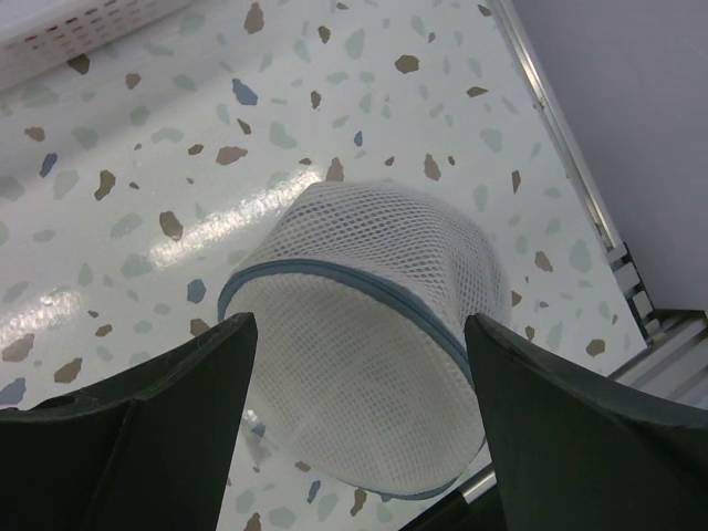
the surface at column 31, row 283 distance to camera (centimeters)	26.3
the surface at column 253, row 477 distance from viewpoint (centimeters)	29.2
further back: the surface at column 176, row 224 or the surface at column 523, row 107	surface at column 523, row 107
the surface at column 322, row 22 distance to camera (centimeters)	31.1
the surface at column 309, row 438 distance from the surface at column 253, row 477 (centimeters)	5.7
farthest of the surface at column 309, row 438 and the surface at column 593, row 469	surface at column 309, row 438
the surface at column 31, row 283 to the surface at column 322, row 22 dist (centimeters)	26.0
